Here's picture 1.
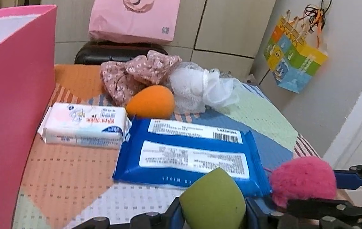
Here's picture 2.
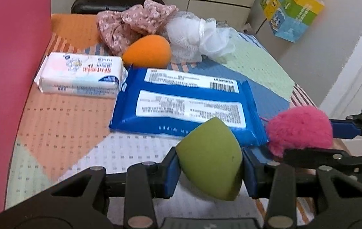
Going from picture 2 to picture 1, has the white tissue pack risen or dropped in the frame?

dropped

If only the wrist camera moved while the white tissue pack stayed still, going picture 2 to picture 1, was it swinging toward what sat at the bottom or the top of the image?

the top

